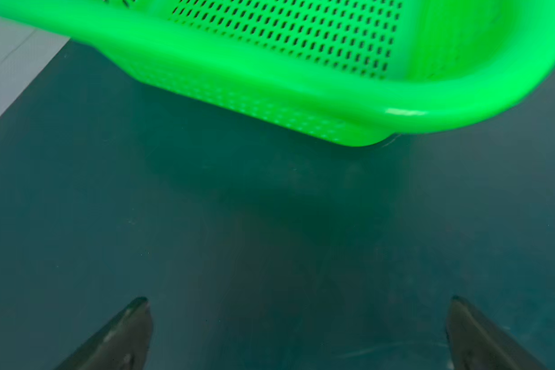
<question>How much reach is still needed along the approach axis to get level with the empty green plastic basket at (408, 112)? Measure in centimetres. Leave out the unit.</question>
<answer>2.3</answer>
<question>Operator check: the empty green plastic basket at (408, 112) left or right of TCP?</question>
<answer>right</answer>
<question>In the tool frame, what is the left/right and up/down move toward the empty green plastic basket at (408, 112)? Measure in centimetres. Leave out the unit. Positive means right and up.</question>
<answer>3.4, 5.7</answer>
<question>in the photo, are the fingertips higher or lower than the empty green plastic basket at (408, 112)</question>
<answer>lower</answer>
